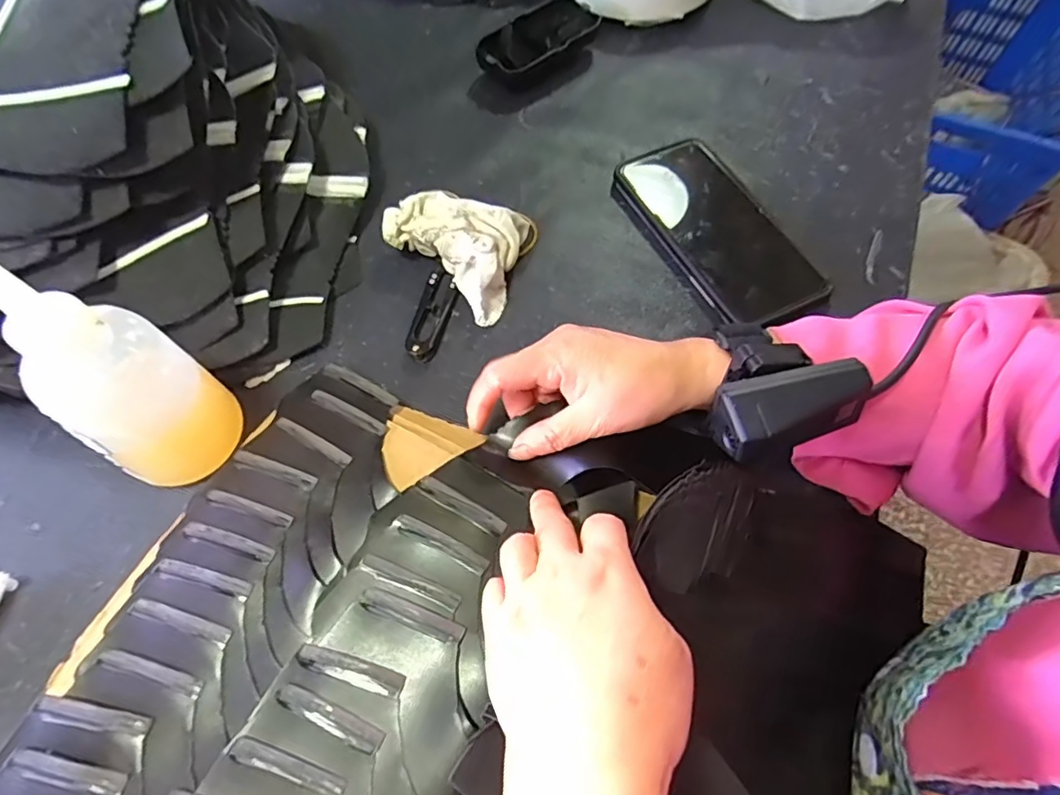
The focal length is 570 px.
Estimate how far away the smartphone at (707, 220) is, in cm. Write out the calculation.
Opposite edges: (643, 154), (789, 321)
Physical size across the view ≈ 15.4 cm
Apparent size = √((789 − 643)² + (321 − 154)²) = 222 px
Distance from the camera = focal length × physical size / apparent size = 570 × 15.4 / 222 = 39.5 cm
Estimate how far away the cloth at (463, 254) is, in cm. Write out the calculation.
Opposite edges: (383, 212), (509, 271)
Physical size across the view ≈ 9.3 cm
Apparent size = √((509 − 383)² + (271 − 212)²) = 139 px
Distance from the camera = focal length × physical size / apparent size = 570 × 9.3 / 139 = 38.1 cm
